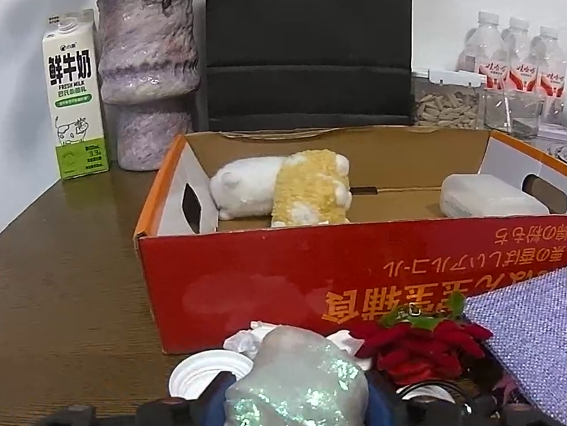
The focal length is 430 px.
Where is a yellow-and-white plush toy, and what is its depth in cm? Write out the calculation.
Pixel: (311, 185)
Opposite edges: (275, 189), (348, 185)
Apparent size = √((348 − 275)² + (189 − 185)²) = 73 px
Physical size ≈ 5.5 cm
Distance = focal length × physical size / apparent size = 430 × 5.5 / 73 = 32.4 cm
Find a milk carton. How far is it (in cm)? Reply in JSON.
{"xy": [69, 50], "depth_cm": 44.6}
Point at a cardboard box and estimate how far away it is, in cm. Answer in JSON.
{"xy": [215, 276], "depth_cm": 20.0}
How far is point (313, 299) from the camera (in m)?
0.216
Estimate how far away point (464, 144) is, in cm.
42.5
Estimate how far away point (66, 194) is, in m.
0.474
